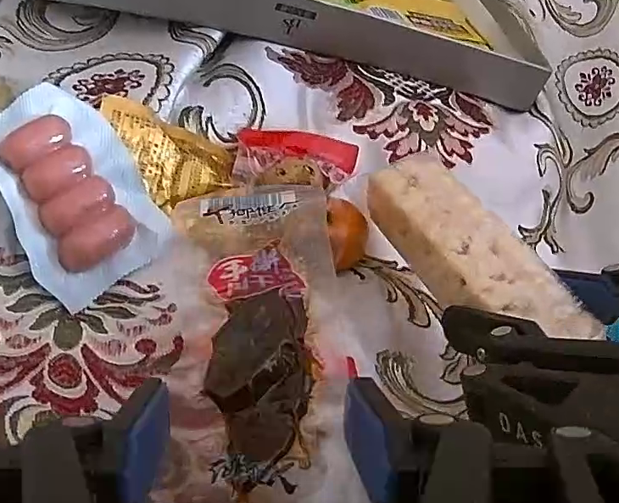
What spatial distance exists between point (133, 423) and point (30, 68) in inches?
10.10

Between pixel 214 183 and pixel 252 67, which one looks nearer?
pixel 214 183

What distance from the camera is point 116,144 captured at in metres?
0.255

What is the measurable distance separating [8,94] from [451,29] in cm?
30.7

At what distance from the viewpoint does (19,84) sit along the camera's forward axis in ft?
0.901

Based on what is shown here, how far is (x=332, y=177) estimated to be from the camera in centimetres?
30.1

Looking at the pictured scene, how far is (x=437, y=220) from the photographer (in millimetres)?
261

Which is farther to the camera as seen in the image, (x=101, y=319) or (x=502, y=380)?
(x=101, y=319)

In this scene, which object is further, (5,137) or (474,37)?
(474,37)

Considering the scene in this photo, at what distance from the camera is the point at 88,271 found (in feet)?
0.780

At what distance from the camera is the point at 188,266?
0.268 metres

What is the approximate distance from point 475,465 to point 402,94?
30.5 centimetres

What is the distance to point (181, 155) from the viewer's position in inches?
10.96

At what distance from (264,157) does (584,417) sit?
0.200 meters

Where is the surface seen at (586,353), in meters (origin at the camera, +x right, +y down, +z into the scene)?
(0.077, 0.028, 0.162)

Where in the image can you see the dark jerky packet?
(261,357)

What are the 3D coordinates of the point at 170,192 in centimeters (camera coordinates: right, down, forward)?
(-6.2, -2.6, 27.3)

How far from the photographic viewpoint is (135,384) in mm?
210
